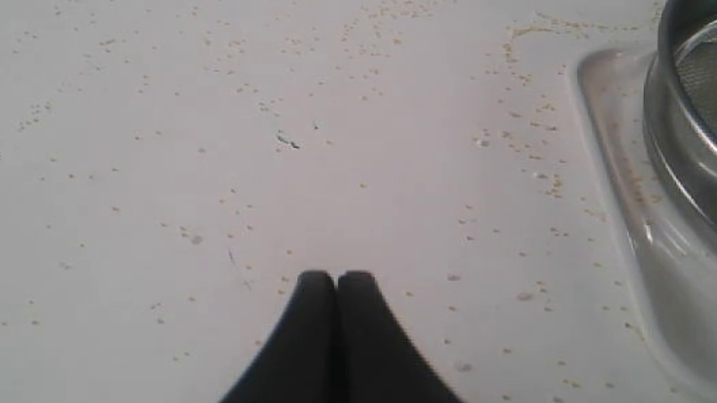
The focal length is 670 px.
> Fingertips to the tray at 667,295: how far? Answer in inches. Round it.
7
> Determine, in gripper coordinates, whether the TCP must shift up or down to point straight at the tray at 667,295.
down
